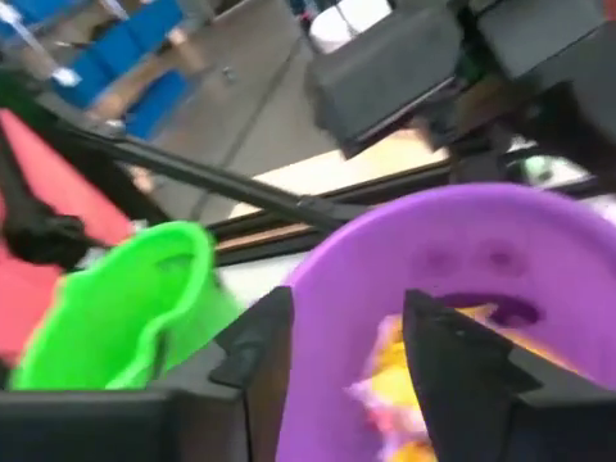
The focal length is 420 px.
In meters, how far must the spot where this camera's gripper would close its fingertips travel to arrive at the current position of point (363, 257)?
0.114

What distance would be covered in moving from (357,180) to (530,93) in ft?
1.313

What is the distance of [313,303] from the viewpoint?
22.0 cm

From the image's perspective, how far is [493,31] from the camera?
0.303 feet

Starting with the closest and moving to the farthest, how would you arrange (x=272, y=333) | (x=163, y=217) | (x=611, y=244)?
(x=272, y=333)
(x=611, y=244)
(x=163, y=217)

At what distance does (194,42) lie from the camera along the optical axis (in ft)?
15.173

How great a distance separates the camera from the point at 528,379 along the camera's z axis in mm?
62

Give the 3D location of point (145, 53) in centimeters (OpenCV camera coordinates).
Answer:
(-138.0, -150.8, 353.0)

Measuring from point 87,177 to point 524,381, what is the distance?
0.467 m

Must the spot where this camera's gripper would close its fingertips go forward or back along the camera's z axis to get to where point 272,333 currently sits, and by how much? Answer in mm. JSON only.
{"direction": "back", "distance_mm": 32}

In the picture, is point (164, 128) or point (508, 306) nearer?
point (508, 306)

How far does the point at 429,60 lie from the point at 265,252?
0.405 m

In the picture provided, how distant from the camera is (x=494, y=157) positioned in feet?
1.028

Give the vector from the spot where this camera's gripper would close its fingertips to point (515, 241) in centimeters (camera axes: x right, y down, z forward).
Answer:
(8.5, -1.4, 8.4)

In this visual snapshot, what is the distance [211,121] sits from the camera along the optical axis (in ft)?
12.077

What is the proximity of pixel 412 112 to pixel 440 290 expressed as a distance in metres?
0.165

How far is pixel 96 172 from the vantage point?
1.426 ft

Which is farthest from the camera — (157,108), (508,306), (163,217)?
(157,108)

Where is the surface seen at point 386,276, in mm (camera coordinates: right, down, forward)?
(43, 25, 228)

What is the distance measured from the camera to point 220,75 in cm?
435.9

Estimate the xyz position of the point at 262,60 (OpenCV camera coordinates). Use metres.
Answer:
(-0.444, -1.649, 4.037)

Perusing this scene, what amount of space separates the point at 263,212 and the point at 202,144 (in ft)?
10.087

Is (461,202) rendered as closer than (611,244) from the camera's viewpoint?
No

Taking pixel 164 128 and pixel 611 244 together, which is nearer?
pixel 611 244

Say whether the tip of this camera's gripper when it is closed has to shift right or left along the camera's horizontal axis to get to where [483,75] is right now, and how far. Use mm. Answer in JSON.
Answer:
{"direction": "right", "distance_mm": 32}

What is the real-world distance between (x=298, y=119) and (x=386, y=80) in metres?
2.770

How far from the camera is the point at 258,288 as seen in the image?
458mm
